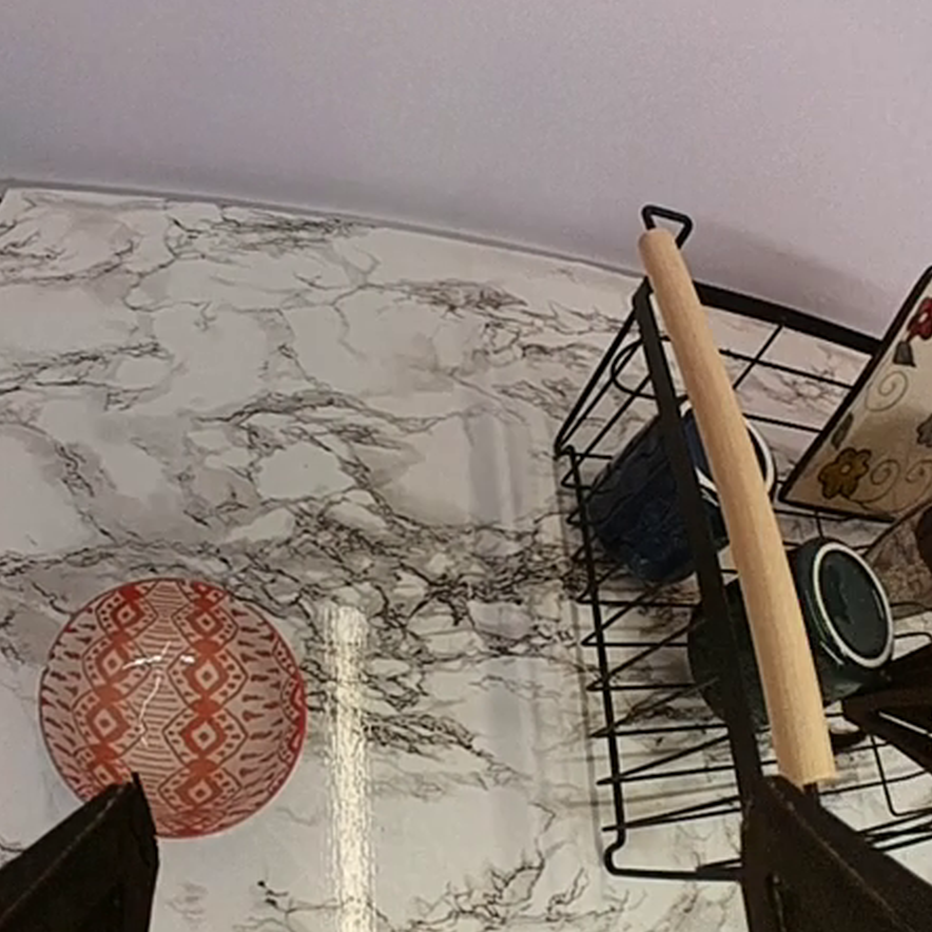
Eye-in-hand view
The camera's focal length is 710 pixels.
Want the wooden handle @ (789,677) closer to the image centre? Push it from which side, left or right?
right
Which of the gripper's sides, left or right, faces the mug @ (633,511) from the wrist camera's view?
right
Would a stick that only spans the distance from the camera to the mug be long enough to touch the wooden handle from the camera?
yes
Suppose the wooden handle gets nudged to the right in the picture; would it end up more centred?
no
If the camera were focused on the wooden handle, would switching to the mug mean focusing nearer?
no
